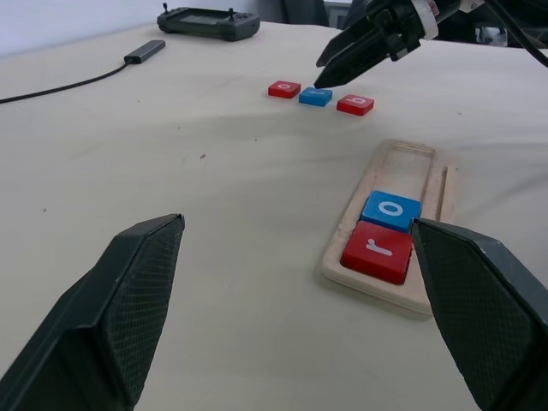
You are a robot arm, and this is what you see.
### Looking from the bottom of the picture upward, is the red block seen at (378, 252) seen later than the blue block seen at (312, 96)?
No.

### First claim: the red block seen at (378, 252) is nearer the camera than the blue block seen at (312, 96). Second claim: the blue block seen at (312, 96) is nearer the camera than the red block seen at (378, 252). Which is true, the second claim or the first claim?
The first claim.

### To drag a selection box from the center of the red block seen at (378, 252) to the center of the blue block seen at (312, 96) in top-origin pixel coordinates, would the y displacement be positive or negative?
Negative.

